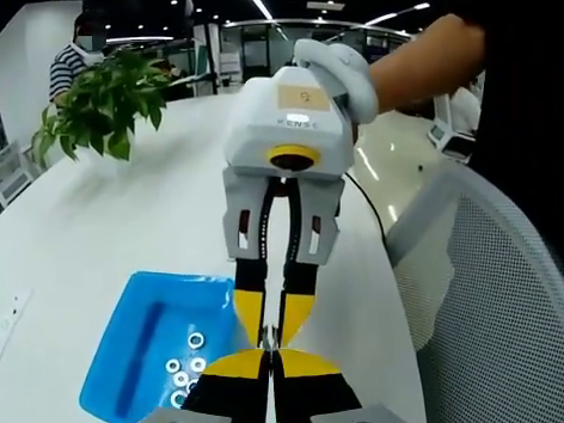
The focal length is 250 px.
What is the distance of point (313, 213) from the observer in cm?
17.4

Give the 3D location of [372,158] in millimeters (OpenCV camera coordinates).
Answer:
(954, -575, 2523)

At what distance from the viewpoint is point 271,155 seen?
0.407ft

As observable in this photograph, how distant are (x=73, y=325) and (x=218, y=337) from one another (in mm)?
211

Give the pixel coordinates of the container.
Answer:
(139, 343)

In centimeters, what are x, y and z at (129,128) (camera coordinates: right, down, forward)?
(-35.3, -20.5, 49.5)

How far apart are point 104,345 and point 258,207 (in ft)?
0.642

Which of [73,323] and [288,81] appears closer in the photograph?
[288,81]

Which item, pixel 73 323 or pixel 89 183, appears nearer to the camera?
pixel 73 323

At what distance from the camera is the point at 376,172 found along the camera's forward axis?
2.250m

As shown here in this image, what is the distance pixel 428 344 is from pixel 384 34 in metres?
6.535

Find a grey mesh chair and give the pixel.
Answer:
(503,330)

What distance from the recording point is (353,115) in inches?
5.24

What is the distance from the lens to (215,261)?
33.0 cm

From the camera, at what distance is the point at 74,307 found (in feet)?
0.809

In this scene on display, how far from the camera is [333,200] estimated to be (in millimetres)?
175

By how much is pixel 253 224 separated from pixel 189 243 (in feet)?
0.741

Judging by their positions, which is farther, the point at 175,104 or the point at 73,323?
the point at 175,104

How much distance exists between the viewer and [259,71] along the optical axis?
5418mm
